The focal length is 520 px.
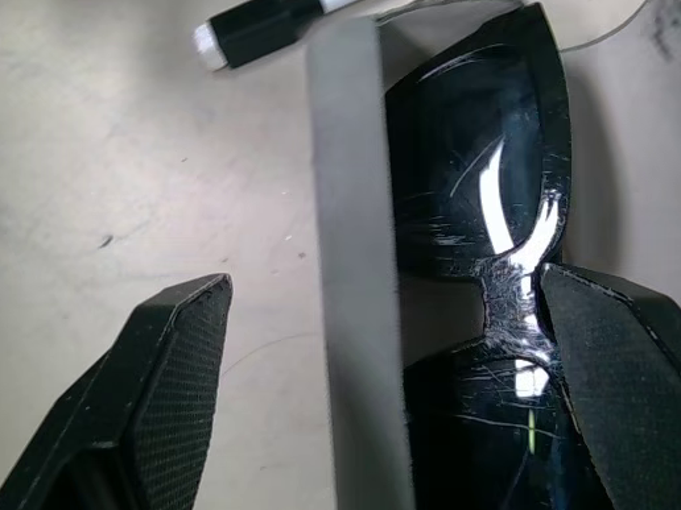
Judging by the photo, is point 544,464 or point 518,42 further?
point 518,42

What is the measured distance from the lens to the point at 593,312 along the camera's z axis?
0.280 feet

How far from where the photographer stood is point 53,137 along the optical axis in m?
0.174

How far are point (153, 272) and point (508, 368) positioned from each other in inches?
4.05

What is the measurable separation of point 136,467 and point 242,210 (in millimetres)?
100

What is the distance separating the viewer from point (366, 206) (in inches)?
4.33

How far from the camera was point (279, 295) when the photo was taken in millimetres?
143

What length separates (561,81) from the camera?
114 mm

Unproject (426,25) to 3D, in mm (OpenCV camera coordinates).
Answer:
(22, -58, 132)

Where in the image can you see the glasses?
[507, 298]

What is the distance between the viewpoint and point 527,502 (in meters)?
0.093

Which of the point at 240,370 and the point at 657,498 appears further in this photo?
the point at 240,370

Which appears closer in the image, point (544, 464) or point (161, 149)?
point (544, 464)

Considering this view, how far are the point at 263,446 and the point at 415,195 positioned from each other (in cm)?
7.2

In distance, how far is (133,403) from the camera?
2.44 inches

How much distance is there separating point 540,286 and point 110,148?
0.450 feet

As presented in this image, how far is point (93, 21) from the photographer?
0.185 metres

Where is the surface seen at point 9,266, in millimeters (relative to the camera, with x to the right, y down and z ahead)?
(-104, 4, 163)
